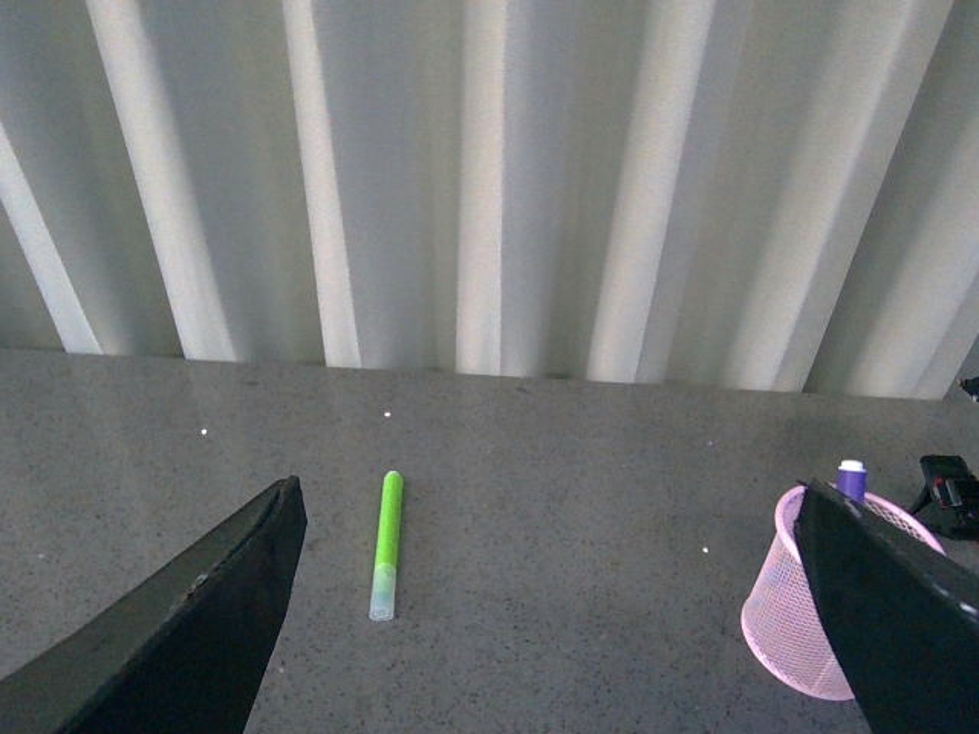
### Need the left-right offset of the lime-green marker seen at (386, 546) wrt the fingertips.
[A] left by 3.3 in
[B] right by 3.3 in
[A]

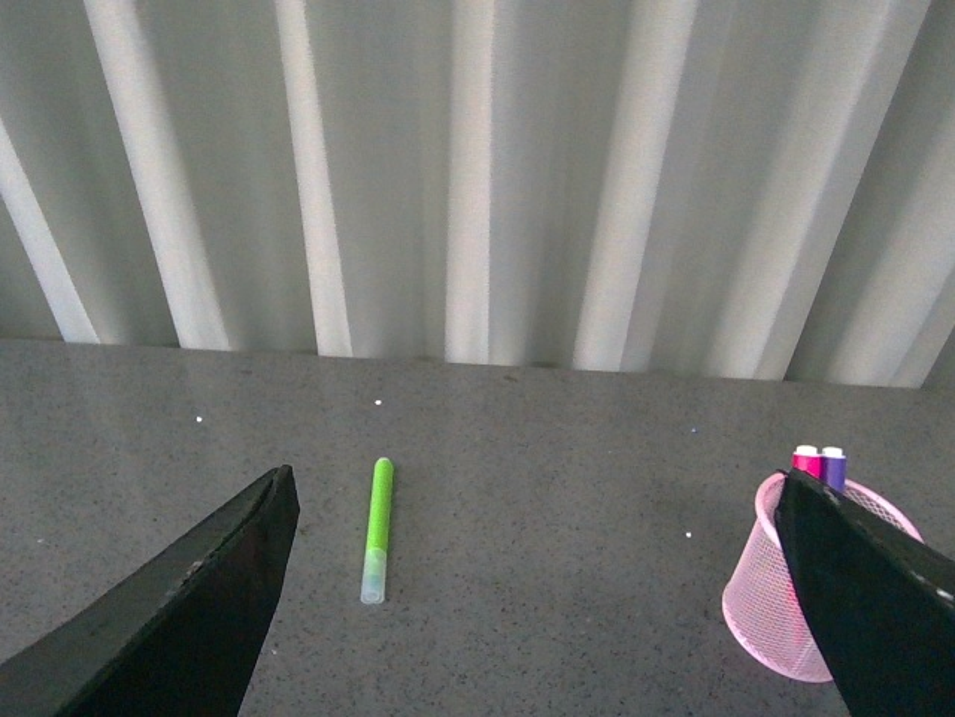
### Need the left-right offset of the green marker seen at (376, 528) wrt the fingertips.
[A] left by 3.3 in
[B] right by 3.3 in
[A]

